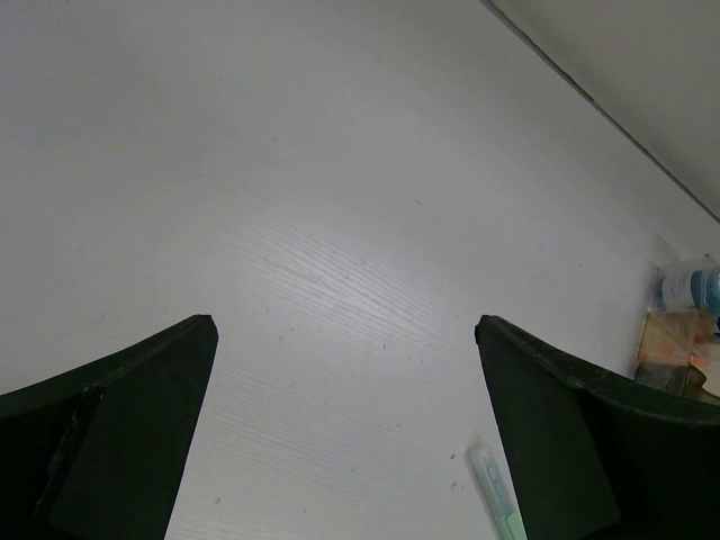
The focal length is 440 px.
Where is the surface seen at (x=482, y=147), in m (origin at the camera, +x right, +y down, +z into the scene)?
(0.131, -0.142, 0.485)

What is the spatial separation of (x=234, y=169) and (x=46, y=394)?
0.989 ft

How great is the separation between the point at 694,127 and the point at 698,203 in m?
0.14

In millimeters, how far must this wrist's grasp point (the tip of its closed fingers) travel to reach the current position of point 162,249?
231

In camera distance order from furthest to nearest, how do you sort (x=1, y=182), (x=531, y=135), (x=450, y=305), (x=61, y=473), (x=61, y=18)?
(x=531, y=135), (x=450, y=305), (x=61, y=18), (x=1, y=182), (x=61, y=473)

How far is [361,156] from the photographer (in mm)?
413

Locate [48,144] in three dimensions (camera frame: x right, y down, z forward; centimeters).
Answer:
(-21.7, -9.1, 30.1)

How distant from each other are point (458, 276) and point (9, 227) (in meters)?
0.37

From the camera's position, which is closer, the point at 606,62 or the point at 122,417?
the point at 122,417

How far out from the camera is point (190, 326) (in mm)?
131

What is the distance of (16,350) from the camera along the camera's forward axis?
0.921ft

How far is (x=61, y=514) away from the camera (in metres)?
0.08

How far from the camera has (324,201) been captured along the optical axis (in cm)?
39.1

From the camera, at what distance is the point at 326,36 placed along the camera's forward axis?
41.1cm

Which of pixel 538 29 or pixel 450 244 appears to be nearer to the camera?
pixel 450 244

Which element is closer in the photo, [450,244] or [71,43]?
[71,43]

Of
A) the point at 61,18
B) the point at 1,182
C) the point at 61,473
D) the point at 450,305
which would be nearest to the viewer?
the point at 61,473

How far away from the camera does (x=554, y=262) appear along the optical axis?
517mm

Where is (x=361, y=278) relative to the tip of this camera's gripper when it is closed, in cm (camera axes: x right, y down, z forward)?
(0.4, -1.4, 25.0)

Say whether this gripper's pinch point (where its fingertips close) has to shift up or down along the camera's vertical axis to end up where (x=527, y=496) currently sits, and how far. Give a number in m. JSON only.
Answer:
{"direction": "down", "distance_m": 0.039}

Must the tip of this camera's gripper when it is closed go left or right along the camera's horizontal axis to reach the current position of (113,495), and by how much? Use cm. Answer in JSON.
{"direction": "left", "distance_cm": 4.6}

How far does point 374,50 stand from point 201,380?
0.40 metres

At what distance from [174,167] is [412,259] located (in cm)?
22.3

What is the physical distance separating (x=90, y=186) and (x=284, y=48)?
7.96 inches

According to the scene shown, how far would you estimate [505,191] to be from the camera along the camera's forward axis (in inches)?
19.46

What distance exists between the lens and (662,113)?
593mm

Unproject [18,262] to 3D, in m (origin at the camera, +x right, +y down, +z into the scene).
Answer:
(-0.226, -0.009, 0.286)
